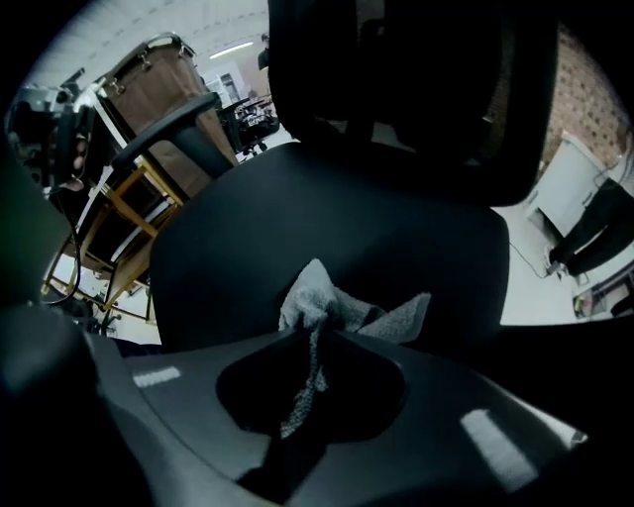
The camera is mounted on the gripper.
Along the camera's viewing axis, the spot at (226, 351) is 5.9 centimetres out.
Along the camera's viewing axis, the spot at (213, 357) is 5.2 centimetres out.
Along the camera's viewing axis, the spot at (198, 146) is 43.1 centimetres out.
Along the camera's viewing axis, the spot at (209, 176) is 55.9 centimetres out.
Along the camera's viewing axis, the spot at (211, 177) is 56.4 centimetres out.
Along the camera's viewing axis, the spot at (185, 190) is 50.0 centimetres out.
